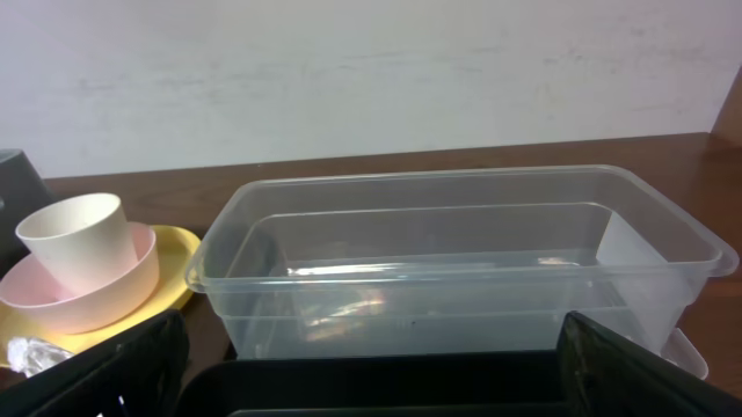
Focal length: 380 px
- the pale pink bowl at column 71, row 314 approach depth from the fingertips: 0.157m
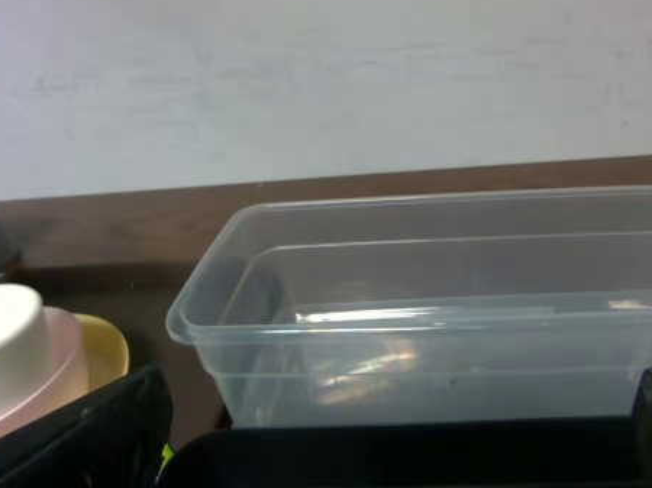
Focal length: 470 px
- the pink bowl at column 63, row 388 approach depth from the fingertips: 0.138m
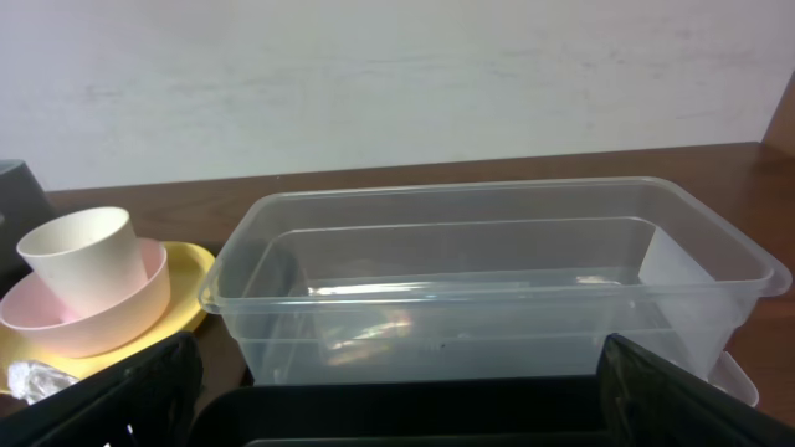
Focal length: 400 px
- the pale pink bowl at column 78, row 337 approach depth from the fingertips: 0.157m
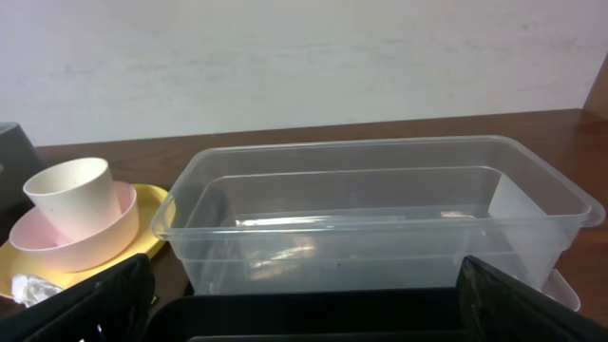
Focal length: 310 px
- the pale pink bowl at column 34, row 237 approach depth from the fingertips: 0.183m
